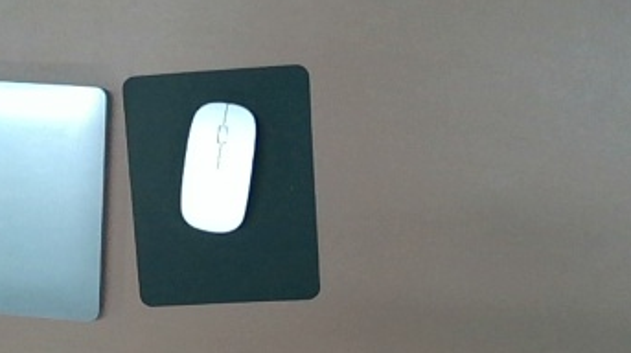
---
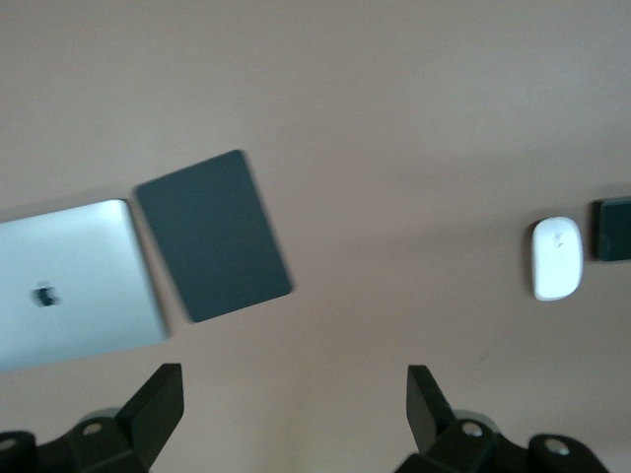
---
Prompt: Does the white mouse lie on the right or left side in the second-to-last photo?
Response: left

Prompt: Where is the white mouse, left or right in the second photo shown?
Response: right

